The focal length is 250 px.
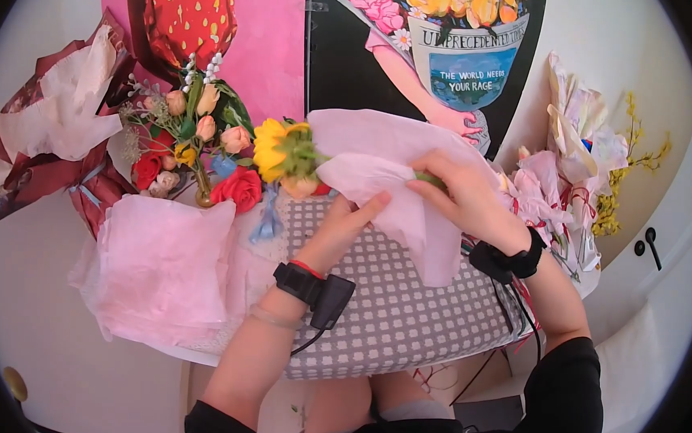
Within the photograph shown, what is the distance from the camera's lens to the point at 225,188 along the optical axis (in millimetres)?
400

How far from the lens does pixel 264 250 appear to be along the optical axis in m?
0.396

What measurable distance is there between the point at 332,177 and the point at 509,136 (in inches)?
19.17

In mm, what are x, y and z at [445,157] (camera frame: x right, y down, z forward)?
(108, -62, 249)

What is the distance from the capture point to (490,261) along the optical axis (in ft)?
0.869

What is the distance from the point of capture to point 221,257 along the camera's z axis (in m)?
0.310

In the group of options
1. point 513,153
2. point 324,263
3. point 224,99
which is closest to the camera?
point 324,263

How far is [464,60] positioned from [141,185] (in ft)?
2.155

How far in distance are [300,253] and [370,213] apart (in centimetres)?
9.9

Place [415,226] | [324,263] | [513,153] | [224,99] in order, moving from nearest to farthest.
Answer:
[415,226], [324,263], [224,99], [513,153]

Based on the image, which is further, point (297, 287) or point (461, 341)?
point (461, 341)

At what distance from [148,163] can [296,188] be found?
11.77 inches

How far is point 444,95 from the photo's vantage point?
413 mm

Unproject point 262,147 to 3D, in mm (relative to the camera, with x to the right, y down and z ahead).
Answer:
(-95, -78, 263)

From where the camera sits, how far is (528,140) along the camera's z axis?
495 mm

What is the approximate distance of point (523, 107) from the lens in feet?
1.390

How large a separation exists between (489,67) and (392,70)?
0.203m

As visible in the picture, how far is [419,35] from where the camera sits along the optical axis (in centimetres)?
32.1

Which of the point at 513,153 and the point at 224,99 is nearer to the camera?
the point at 224,99

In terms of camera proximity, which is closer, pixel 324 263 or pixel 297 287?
pixel 297 287

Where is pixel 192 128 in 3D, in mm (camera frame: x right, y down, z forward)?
(-207, -117, 274)

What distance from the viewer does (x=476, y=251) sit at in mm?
278

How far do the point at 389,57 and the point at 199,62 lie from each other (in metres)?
0.338
